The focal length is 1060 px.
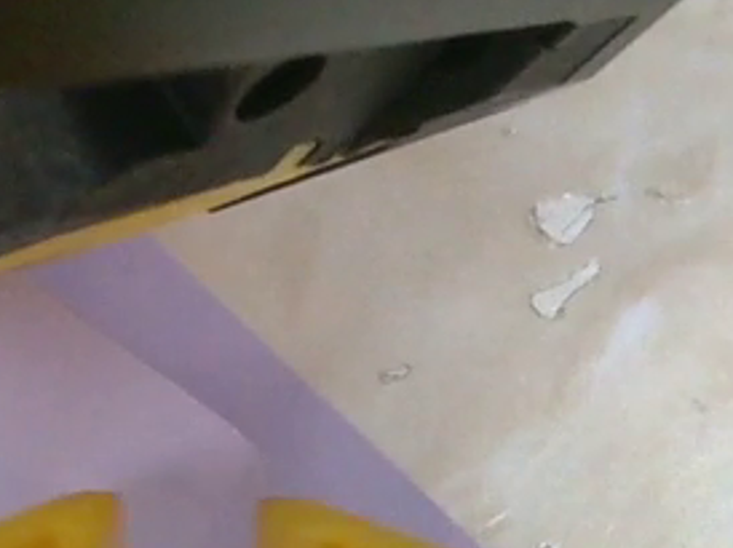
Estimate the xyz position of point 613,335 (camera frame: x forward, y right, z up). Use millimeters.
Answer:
(149, 32, -8)

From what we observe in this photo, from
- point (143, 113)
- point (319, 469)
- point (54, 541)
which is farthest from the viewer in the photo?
point (319, 469)

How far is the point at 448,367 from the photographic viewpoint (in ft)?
0.487

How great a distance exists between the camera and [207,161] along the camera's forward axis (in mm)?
67

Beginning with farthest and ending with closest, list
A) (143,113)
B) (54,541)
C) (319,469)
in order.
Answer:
1. (319,469)
2. (54,541)
3. (143,113)

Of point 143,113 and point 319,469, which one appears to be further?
point 319,469

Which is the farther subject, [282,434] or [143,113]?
[282,434]

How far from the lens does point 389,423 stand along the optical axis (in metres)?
0.147

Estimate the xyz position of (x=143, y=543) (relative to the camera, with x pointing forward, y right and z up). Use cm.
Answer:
(14.4, -3.1, -3.7)

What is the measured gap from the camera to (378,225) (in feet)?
0.497

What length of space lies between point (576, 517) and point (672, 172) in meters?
0.048

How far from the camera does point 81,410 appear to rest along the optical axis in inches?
5.78

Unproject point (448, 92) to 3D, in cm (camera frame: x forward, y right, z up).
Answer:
(8.4, 0.6, 1.4)

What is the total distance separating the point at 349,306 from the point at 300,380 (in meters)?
0.012

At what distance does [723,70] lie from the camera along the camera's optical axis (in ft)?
0.509

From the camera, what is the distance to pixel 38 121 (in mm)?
59

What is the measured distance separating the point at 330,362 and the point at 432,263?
0.065ft

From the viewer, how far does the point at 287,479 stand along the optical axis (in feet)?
0.479

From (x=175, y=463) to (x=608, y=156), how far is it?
74 millimetres

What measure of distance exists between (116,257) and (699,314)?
0.080 meters

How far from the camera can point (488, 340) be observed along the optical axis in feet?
0.489
